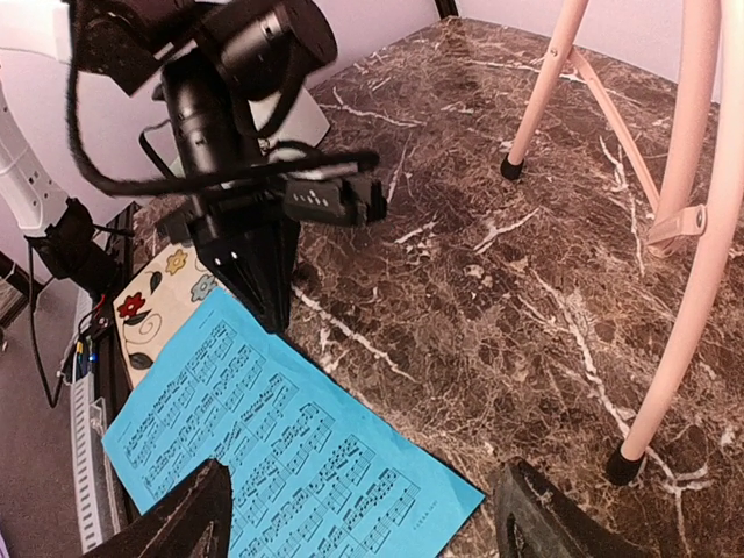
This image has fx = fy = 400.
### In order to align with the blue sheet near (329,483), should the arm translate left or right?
left

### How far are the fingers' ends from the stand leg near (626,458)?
about 16.4 centimeters

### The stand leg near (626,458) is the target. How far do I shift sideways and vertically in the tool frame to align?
14.1 centimeters right and 7.0 centimeters down

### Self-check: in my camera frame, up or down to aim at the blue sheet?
down

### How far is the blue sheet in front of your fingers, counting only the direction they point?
about 10.0 centimeters

